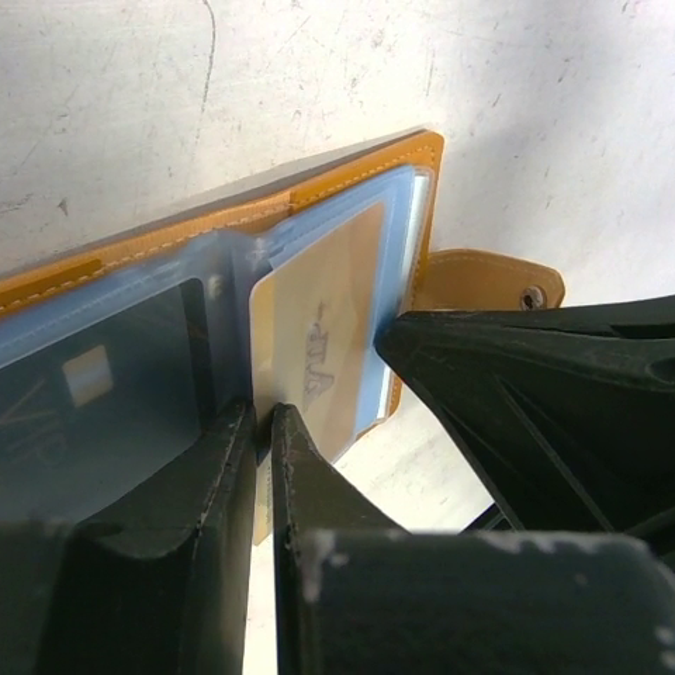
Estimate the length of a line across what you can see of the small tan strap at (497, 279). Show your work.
True size ≈ 4.2 cm
Edge pixels: (422, 279), (561, 279)
Apparent size = 561 − 422 = 139 px
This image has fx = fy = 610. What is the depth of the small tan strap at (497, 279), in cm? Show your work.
Depth = focal length × true size ÷ apparent size = 610 × 4.2 ÷ 139 = 18.4 cm
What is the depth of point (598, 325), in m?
0.152
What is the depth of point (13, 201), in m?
0.099
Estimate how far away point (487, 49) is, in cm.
16.4
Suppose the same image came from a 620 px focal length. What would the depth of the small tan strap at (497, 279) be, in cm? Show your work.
Depth = focal length × true size ÷ apparent size = 620 × 4.2 ÷ 139 = 18.7 cm
